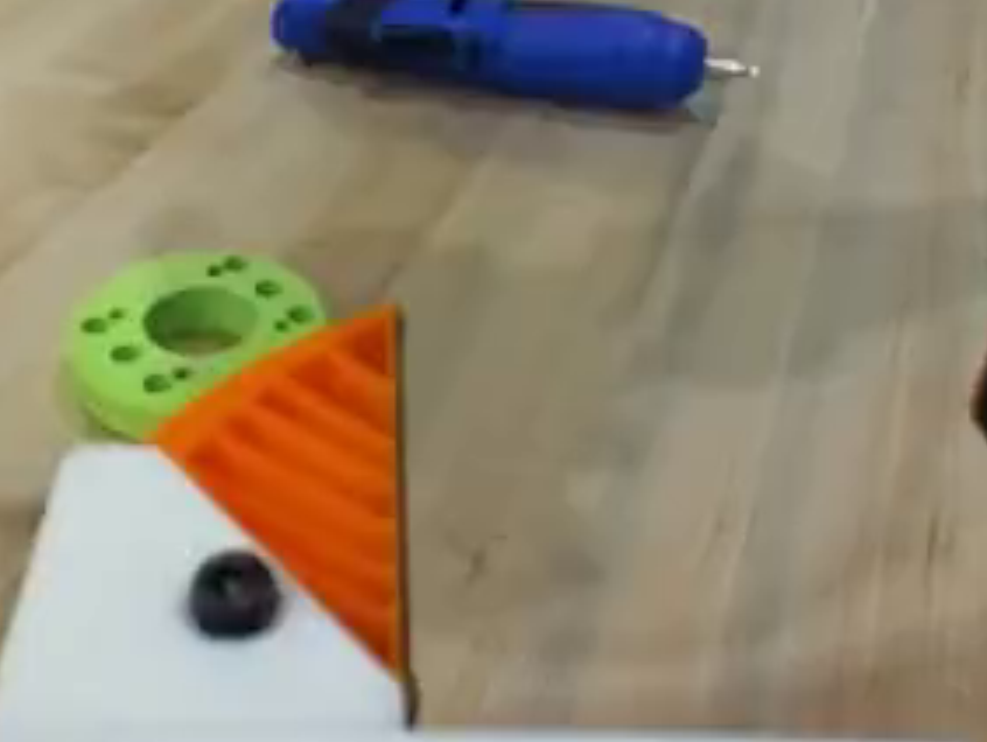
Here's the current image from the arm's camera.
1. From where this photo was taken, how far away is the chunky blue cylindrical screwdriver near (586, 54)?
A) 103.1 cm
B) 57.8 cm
B
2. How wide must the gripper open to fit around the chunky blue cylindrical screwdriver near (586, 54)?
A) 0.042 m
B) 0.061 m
A
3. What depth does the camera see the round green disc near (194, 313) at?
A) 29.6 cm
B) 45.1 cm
B
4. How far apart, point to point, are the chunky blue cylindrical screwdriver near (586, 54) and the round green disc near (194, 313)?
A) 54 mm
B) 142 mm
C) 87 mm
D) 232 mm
D
